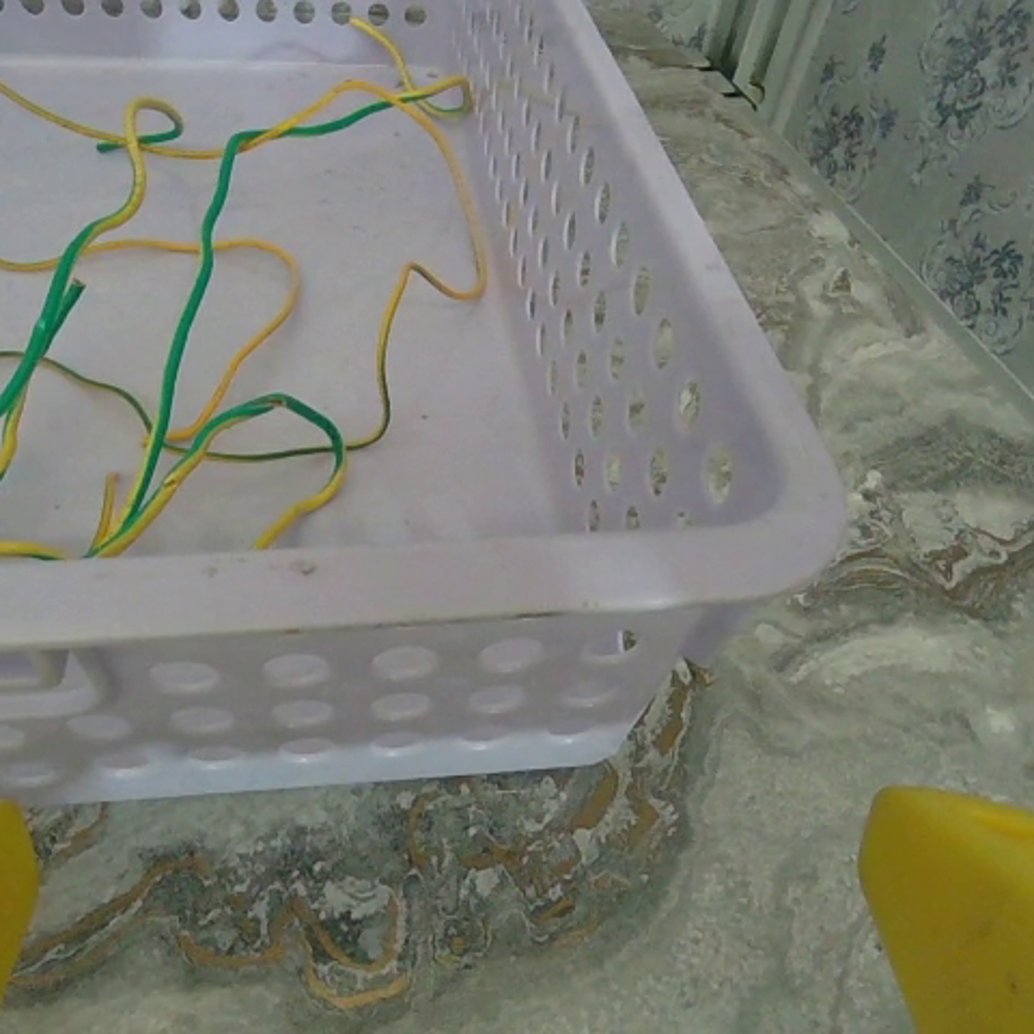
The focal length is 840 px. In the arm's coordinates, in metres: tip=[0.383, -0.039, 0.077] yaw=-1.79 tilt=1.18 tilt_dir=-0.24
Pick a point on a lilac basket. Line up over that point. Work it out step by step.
Lilac basket: pixel (395, 604)
Going straight down, the gripper lands at: (427, 978)
Gap right in the picture ≈ -0.007 m
Gap up in the picture ≈ 0.024 m
Picture right, in the arm's axes = (cos(yaw), sin(yaw)) = (cos(-1.79), sin(-1.79)) = (-0.217, -0.976)
Picture up, in the arm's axes = (-sin(yaw), cos(yaw)) = (0.976, -0.217)
Move = gap right × picture right + gap up × picture up = -0.007 × (-0.217, -0.976) + 0.024 × (0.976, -0.217) = (0.025, 0.002) m
Target = tip + move = (0.383, -0.039) + (0.025, 0.002) = (0.408, -0.037) m
Distance to move = √(0.025² + 0.002²) = 0.025 m
Already lined up (within 0.02 m)? 0.025 ≥ 0.02, so no
